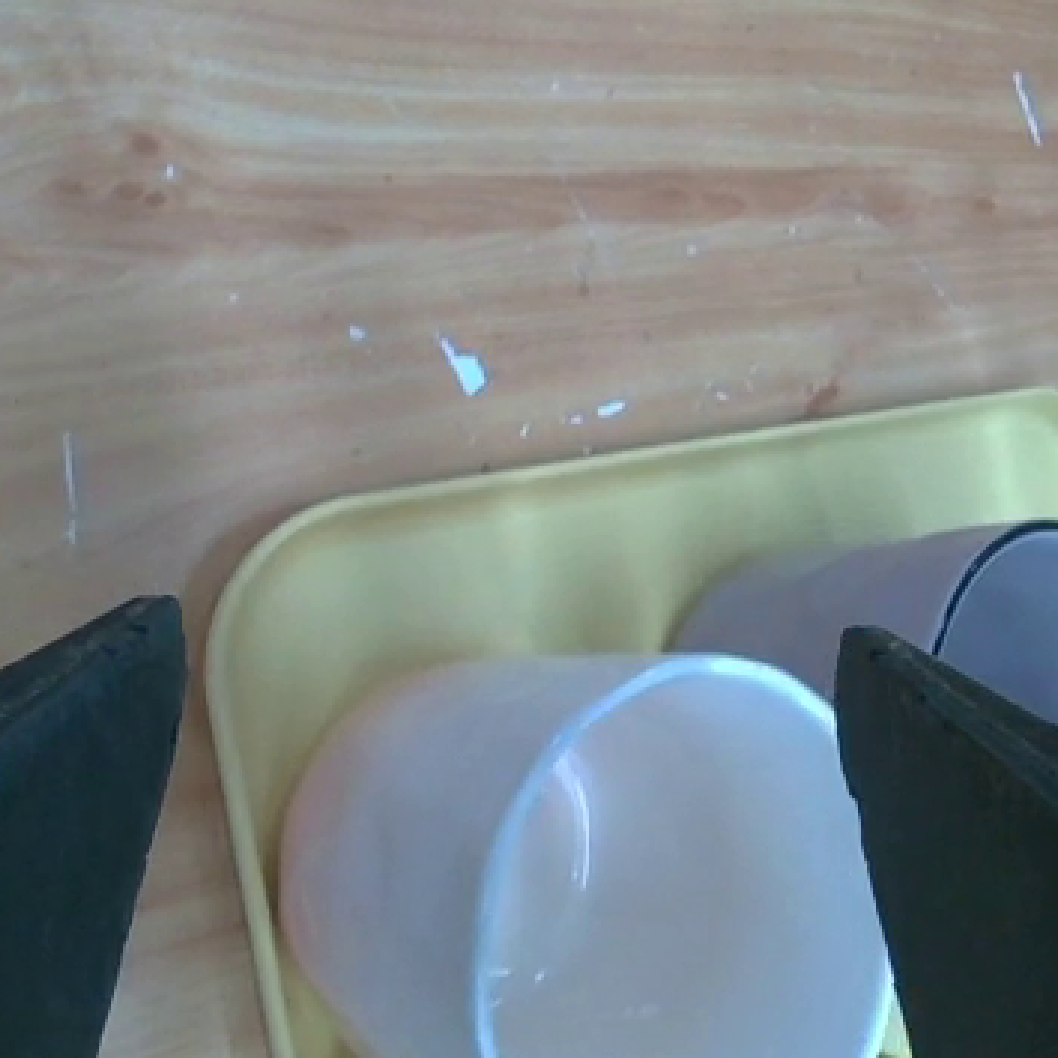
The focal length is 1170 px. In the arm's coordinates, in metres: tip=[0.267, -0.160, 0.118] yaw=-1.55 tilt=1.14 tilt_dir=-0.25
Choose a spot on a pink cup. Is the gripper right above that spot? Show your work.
Pink cup: pixel (584, 916)
Going straight down, the gripper lands at: (253, 664)
Offset right in the image ≈ 0.075 m
Offset up in the image ≈ -0.051 m
Image right, in the arm's axes = (cos(yaw), sin(yaw)) = (cos(-1.55), sin(-1.55)) = (0.021, -1.000)
Image up, in the arm's axes = (-sin(yaw), cos(yaw)) = (1.000, 0.021)
Move = offset right × image right + offset up × image up = 0.075 × (0.021, -1.000) + (-0.051) × (1.000, 0.021) = (-0.049, -0.076) m
New position = tip + move = (0.267, -0.160) + (-0.049, -0.076) = (0.218, -0.236) m
Distance to move = √((-0.049)² + (-0.076)²) = 0.090 m
Lined up (within 0.02 m)? 0.090 ≥ 0.02, so no
